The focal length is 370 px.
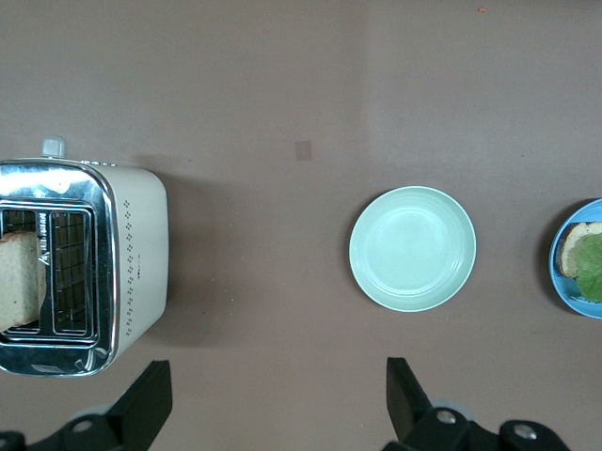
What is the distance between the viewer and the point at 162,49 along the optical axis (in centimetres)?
54.6

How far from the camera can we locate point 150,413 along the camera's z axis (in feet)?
0.42

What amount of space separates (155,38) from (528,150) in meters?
0.60

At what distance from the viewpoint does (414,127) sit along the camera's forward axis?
567 mm

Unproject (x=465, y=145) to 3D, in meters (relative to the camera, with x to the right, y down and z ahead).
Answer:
(0.254, -0.133, 0.572)

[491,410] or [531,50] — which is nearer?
[531,50]

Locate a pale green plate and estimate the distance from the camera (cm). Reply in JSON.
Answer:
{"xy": [412, 248], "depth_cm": 58.2}

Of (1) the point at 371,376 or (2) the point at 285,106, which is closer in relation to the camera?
(2) the point at 285,106

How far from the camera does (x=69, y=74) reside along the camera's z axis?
1.799 ft

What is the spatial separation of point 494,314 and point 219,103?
0.56m

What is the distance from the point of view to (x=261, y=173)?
572mm

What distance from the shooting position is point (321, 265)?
1.937 feet

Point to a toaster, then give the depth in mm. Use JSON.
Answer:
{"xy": [139, 254], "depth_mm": 458}

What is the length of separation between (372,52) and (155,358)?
1.974 ft

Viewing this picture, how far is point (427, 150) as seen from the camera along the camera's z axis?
57.2cm

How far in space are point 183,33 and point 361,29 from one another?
268 millimetres

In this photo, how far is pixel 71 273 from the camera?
0.42 m

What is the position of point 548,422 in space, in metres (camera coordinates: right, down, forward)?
(0.426, 0.335, 0.629)

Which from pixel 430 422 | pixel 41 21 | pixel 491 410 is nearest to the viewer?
pixel 430 422
